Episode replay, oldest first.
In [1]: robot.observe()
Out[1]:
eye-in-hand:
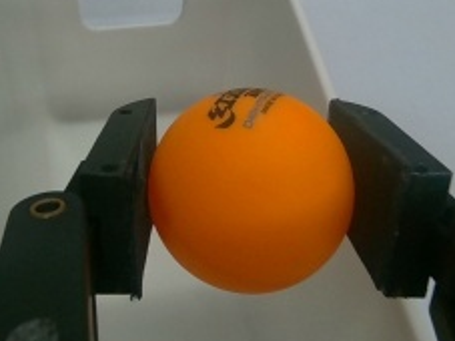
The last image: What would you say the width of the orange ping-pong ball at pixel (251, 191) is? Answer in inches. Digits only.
1.6
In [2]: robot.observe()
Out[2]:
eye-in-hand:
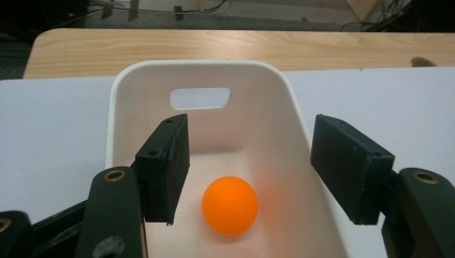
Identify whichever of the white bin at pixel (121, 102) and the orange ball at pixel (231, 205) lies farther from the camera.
orange ball
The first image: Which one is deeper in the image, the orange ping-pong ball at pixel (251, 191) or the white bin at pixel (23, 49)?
white bin
